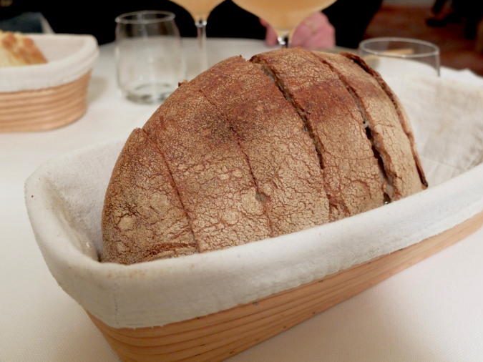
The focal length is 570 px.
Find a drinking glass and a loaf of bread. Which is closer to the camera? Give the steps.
Drinking glass: at (148, 56), depth ≈ 57.8 cm
Loaf of bread: at (258, 157), depth ≈ 31.9 cm
Compare the depths: 31.9 < 57.8
Closer: loaf of bread
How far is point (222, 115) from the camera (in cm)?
32.6
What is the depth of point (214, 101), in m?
0.333
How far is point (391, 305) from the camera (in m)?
0.337
